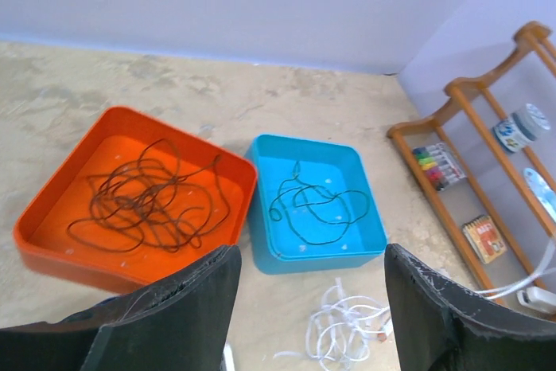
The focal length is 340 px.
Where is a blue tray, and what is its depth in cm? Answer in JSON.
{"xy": [301, 244], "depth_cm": 48.7}
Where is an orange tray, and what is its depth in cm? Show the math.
Position in the image: (126, 130)
Edge pixels: (102, 288), (171, 128)
Apparent size = sqrt((171 - 102)**2 + (288 - 128)**2) = 174 px
Real size ~ 19.3 cm
Distance from the camera = focal length * real size / apparent size = 340 * 19.3 / 174 = 37.7 cm
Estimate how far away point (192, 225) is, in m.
0.42
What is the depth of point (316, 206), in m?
0.54
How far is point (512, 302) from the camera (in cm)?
66.1
